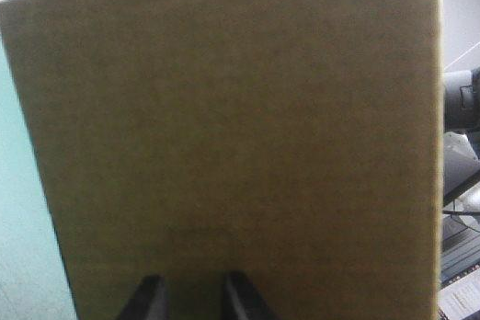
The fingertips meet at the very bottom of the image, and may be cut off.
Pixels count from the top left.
(1) How should the jaws travel relative to themselves to get to the brown board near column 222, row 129 (inches)? No need to be exact. Use a full sentence.
Solution: Seen from the gripper's frame, the fingertips reach the brown board by moving 0 inches to the right, 2 inches up and 0 inches forward.
